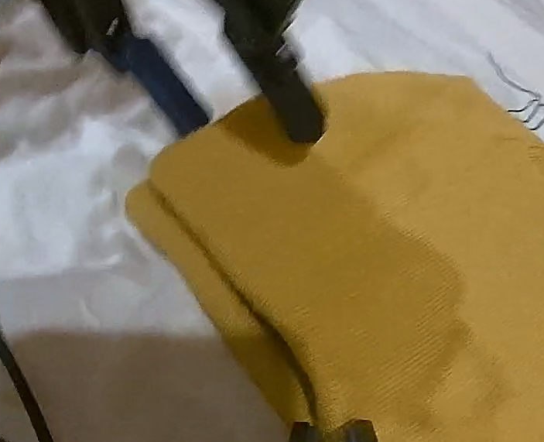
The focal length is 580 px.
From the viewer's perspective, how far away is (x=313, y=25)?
0.401 m

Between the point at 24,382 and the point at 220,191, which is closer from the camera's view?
the point at 24,382

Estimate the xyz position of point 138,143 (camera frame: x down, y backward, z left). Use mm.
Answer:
(-36, -258, 61)

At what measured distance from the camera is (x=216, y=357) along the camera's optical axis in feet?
0.571

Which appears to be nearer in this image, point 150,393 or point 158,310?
point 150,393

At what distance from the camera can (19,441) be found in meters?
0.137

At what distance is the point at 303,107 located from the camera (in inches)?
6.92

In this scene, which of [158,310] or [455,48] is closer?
[158,310]

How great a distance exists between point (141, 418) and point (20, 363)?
41 millimetres

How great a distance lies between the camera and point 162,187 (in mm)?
208

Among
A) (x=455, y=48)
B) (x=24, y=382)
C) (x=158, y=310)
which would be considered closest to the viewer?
(x=24, y=382)

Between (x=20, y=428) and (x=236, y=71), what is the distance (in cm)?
23.2

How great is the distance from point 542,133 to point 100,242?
0.319 meters

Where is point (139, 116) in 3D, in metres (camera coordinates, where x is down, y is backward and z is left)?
(-0.052, -0.275, 0.065)

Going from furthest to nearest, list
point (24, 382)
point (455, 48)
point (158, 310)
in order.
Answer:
point (455, 48)
point (158, 310)
point (24, 382)

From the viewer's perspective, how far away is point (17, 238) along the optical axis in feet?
0.650

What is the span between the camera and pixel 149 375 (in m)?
0.164

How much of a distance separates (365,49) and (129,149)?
0.211 m

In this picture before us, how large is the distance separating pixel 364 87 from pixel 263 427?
19.3 centimetres

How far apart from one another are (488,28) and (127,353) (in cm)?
45.1

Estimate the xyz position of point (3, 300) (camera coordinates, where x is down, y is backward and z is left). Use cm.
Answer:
(2.3, -17.4, 8.9)

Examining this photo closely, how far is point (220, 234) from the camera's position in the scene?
7.60 inches

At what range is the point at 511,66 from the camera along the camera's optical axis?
1.488 feet
